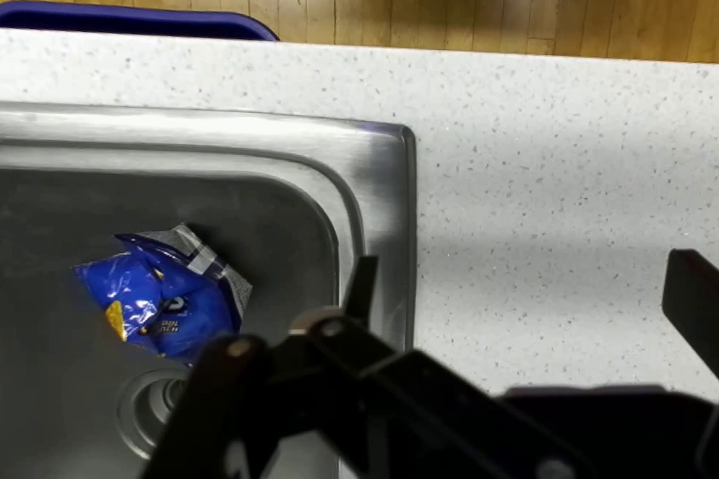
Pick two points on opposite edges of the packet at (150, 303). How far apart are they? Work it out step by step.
True span ~ 9.8 cm
Edge pixels: (115, 332), (214, 253)
Apparent span = sqrt((214 - 115)**2 + (332 - 253)**2) = 127 px
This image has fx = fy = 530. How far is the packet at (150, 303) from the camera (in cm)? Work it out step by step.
Depth = focal length * true span / apparent span = 530 * 9.8 / 127 = 40.9 cm
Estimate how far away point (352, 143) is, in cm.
31.0
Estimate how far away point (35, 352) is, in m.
0.50
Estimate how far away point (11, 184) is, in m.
0.44
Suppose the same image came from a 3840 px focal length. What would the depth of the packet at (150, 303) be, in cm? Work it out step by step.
Depth = focal length * true span / apparent span = 3840 * 9.8 / 127 = 296.3 cm
